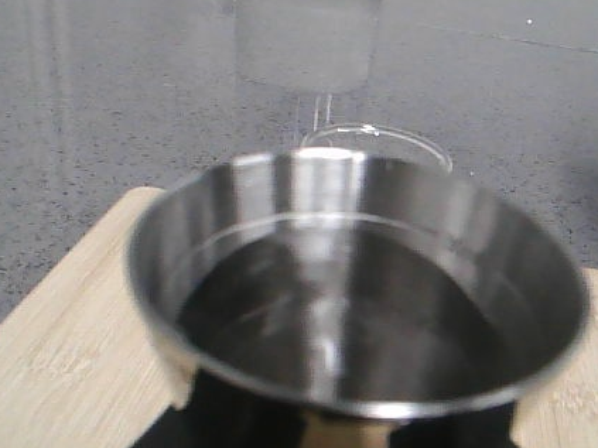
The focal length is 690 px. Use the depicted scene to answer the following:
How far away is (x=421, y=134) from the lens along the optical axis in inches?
17.82

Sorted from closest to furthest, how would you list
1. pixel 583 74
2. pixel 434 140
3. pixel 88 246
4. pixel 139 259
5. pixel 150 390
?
pixel 139 259 < pixel 150 390 < pixel 88 246 < pixel 434 140 < pixel 583 74

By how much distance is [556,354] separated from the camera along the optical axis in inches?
2.77

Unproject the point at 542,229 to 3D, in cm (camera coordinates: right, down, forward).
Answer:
(2.8, 0.1, 8.1)

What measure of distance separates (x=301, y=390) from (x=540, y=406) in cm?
14.5

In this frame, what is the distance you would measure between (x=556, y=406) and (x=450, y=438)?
174 mm

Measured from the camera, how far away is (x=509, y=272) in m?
0.086

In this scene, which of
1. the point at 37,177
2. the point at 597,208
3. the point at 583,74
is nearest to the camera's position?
the point at 37,177

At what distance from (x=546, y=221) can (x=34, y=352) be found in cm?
26.0

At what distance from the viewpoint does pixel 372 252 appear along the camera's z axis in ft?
0.322

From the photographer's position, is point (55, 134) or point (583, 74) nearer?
point (55, 134)

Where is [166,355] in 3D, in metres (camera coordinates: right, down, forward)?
(-0.013, 0.013, 0.068)

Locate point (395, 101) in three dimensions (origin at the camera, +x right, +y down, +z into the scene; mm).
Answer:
(70, -90, 504)

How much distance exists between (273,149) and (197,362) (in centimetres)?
35.1

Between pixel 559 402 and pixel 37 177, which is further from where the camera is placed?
pixel 37 177

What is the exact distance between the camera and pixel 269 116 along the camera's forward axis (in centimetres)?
45.3

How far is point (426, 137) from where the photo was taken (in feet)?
1.472

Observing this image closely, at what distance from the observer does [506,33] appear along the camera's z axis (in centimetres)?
71.4

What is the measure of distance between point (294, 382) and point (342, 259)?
0.019 m

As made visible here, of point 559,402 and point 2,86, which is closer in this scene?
point 559,402

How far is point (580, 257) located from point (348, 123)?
17.9 cm

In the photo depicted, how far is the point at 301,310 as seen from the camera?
0.330ft

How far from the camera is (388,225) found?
0.097 m
